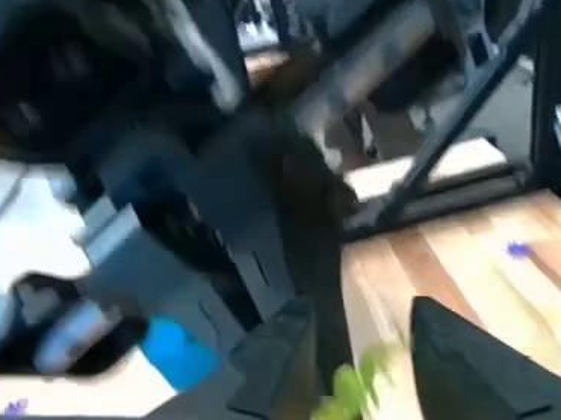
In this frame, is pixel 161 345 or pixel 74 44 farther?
pixel 161 345

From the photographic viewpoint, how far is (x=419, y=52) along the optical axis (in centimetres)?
15.1

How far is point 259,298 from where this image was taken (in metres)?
0.121

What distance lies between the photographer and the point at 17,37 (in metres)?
0.109

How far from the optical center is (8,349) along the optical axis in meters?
0.168

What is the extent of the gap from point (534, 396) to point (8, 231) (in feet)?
10.970

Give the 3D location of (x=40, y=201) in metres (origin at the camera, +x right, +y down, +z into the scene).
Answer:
(-1.536, -0.048, 3.284)

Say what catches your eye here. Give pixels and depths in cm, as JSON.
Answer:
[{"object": "yellow-green spidery plastic trinket", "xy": [347, 399], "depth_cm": 10.8}]

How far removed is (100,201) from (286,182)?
2.21 inches

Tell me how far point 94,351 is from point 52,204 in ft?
10.796

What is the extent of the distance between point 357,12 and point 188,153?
0.203 ft

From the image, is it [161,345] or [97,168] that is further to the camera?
[161,345]

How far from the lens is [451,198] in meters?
0.622

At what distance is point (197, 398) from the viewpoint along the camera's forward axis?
0.205ft

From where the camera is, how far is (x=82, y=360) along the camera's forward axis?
187 mm

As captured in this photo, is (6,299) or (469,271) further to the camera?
(469,271)

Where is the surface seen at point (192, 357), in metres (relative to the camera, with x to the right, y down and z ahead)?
(-0.077, 0.131, 0.437)

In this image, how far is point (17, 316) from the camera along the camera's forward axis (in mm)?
159
